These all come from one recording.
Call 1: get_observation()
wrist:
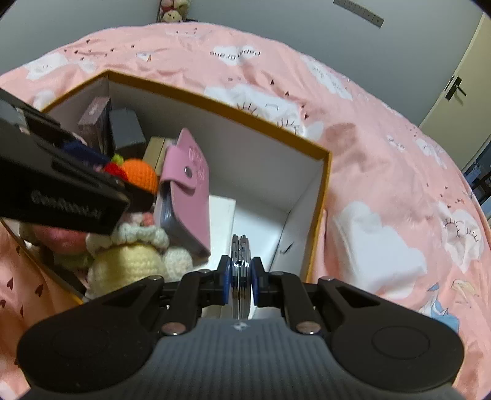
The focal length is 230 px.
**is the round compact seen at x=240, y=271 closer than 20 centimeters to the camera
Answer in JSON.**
{"result": true}

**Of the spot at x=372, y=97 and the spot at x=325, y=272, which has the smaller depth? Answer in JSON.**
{"result": "spot at x=325, y=272"}

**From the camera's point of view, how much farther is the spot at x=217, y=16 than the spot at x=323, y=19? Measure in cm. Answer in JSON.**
{"result_cm": 21.7}

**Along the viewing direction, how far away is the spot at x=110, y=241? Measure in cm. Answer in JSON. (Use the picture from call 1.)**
{"result_cm": 12.7}

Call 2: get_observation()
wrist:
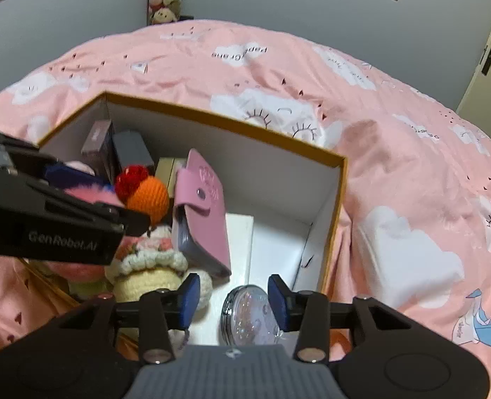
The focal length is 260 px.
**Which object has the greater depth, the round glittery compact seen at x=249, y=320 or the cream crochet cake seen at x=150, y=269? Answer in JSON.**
{"result": "round glittery compact"}

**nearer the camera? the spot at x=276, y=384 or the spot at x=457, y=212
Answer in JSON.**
{"result": "spot at x=276, y=384"}

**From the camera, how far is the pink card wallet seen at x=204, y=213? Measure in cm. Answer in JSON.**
{"result_cm": 21.5}

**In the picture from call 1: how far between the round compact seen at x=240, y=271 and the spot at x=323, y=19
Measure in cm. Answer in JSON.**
{"result_cm": 199.8}

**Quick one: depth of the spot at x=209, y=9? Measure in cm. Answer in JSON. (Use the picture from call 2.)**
{"result_cm": 167.3}

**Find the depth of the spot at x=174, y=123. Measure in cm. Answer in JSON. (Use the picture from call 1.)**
{"result_cm": 24.7}

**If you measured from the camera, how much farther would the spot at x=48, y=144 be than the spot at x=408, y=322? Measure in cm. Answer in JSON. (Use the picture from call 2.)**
{"result_cm": 15.6}

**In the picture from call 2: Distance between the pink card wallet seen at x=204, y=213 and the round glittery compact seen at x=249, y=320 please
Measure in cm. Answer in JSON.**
{"result_cm": 9.6}

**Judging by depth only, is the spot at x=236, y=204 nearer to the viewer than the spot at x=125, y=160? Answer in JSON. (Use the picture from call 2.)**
{"result": false}

